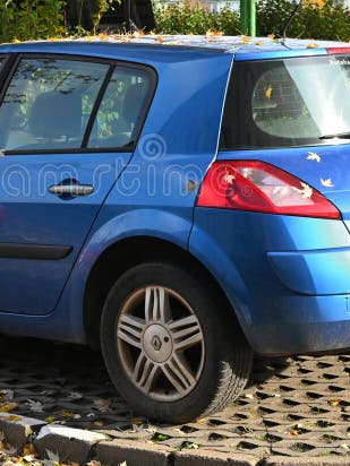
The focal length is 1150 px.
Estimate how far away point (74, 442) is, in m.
4.715
